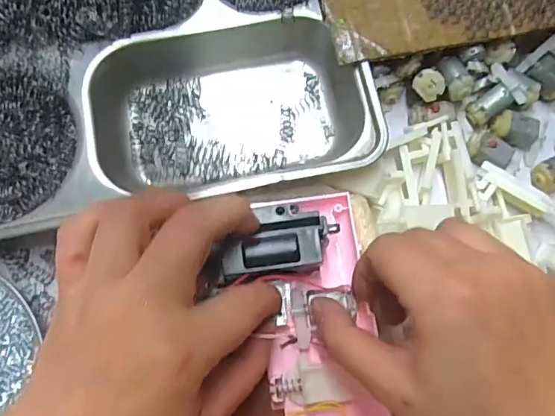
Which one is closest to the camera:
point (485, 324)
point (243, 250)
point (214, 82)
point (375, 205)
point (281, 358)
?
point (485, 324)

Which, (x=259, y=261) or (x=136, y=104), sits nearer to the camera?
(x=259, y=261)

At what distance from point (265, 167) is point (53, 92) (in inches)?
5.29

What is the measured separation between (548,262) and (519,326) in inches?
5.29

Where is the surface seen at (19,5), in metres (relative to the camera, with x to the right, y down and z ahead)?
(-0.149, -0.117, 0.276)

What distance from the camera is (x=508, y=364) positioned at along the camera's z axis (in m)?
0.175

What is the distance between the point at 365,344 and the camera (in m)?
0.213

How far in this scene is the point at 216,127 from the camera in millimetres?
314

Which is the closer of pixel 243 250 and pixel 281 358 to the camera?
pixel 243 250

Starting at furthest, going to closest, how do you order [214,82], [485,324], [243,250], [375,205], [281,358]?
[214,82], [375,205], [281,358], [243,250], [485,324]

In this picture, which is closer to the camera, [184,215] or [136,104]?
[184,215]

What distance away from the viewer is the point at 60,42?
0.283m

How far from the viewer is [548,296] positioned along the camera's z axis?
190 millimetres

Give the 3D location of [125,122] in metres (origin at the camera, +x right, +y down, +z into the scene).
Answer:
(-0.096, -0.054, 0.303)

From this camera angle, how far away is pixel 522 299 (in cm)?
18.3

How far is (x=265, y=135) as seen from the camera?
312mm

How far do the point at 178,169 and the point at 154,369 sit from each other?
0.154 m

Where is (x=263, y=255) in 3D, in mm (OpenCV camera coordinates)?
(-7, 23, 235)

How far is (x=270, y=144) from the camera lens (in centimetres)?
31.0

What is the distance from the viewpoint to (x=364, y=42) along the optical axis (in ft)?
0.930

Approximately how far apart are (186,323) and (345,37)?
0.192 m

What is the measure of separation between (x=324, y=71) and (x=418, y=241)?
149 millimetres

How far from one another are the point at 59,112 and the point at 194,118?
81 mm
